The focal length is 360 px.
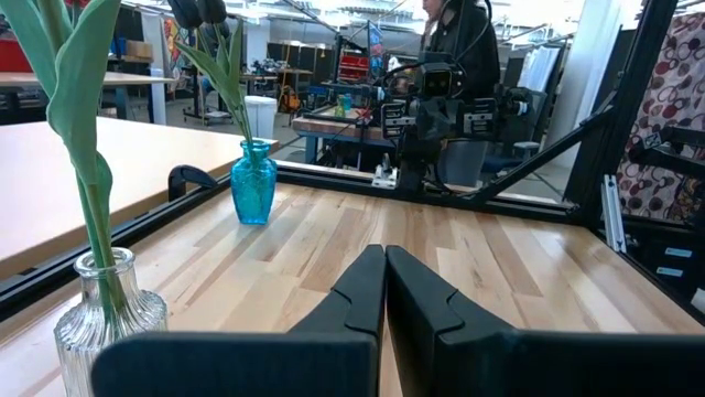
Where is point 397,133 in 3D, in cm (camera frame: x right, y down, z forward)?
(7.1, -11.3, 60.0)

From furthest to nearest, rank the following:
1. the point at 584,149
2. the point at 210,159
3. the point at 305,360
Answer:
the point at 210,159
the point at 584,149
the point at 305,360

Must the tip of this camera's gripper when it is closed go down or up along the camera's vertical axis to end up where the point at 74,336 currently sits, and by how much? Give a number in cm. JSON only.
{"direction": "down", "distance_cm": 5.6}

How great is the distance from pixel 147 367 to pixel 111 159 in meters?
0.967

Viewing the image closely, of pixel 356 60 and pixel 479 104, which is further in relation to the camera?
pixel 356 60

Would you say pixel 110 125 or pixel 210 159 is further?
pixel 110 125

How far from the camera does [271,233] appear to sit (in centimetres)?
54.7

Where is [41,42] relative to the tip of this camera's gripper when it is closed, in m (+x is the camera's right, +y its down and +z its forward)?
(-0.162, -0.096, 0.062)

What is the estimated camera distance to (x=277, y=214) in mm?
613

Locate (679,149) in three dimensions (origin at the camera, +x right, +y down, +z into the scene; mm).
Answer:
(755, -121, 822)

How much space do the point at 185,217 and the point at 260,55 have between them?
5.413 meters

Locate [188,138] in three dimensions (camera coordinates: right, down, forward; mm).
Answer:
(-516, -196, 1105)

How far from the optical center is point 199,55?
1.494 feet

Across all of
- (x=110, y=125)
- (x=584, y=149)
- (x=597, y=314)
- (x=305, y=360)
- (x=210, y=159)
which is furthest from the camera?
(x=110, y=125)

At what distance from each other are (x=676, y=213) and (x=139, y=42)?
553.0cm

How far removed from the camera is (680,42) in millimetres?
2689

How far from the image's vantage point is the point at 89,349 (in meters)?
0.196

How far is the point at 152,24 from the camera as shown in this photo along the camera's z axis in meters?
4.636

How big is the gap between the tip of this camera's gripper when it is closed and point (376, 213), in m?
0.555

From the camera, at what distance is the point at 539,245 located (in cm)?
60.3

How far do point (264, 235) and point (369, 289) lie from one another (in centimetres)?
48.3

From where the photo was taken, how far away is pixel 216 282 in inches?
16.19

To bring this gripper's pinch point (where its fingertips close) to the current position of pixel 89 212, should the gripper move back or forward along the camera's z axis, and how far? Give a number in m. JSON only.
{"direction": "forward", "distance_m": 0.076}

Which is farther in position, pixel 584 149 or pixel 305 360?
pixel 584 149

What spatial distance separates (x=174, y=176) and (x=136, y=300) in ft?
1.611

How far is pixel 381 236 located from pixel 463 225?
0.176 m

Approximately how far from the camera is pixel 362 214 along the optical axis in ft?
2.137
